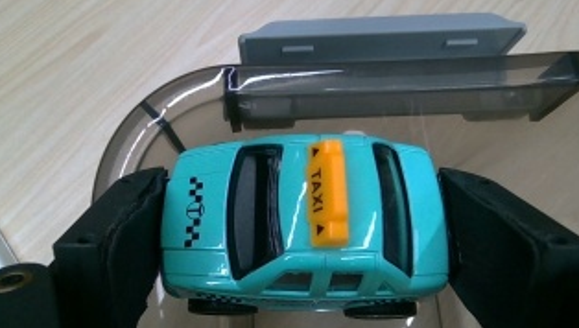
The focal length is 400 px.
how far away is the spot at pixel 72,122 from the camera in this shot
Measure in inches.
approx. 9.4 inches
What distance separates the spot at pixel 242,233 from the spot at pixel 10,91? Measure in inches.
approx. 9.4 inches
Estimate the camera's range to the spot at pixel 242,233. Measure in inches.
approx. 3.3 inches
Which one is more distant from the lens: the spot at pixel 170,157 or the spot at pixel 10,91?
the spot at pixel 10,91
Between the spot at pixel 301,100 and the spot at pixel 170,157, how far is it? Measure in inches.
approx. 1.6 inches
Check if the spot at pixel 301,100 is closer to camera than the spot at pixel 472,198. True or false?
false
